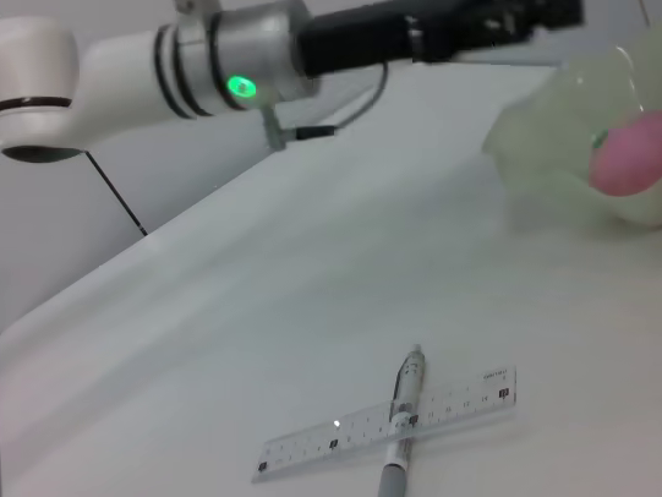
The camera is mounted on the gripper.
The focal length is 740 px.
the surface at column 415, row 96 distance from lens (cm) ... 85
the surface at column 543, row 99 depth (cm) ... 54
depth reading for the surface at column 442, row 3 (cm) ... 40
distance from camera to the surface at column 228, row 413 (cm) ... 49
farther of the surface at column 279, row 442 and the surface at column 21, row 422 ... surface at column 21, row 422
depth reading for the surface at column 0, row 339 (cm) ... 81
